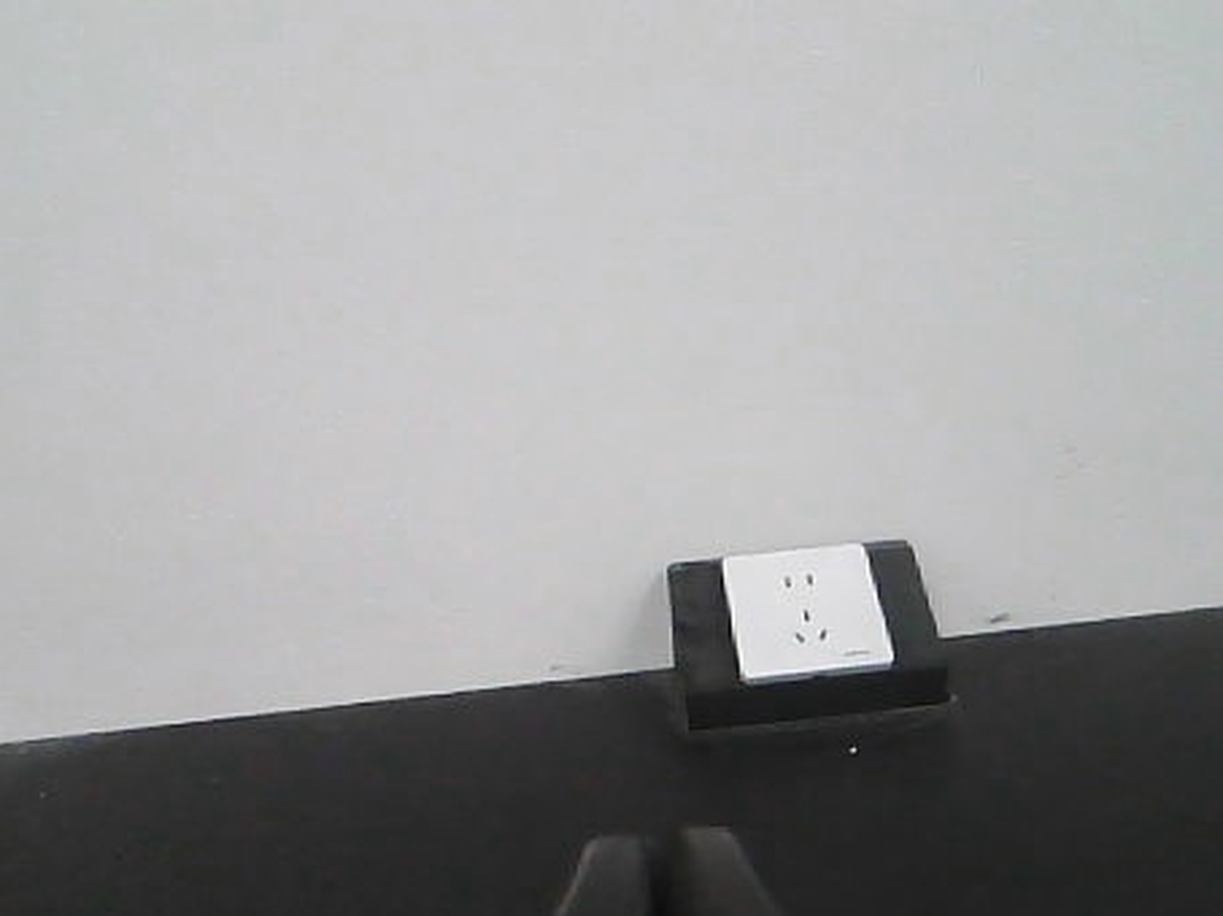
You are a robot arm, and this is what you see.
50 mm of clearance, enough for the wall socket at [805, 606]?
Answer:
no
